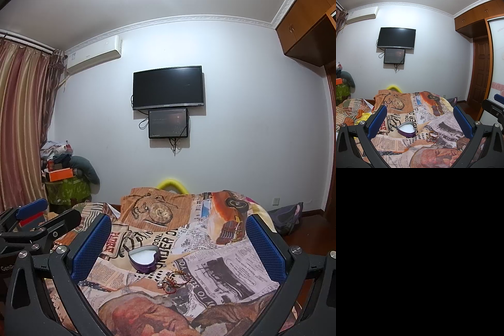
Query: How far into the scene is the surface at 198,34, counting from the camera (m)? Answer in JSON.
Result: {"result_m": 1.35}
Query: Is the box at 145,259 or the surface at 76,109 the nearer one? Answer in JSON.
Result: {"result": "box at 145,259"}
Query: Of the two, the surface at 47,126 and the surface at 184,83, which one is farther back? Answer in JSON.
Result: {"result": "surface at 47,126"}
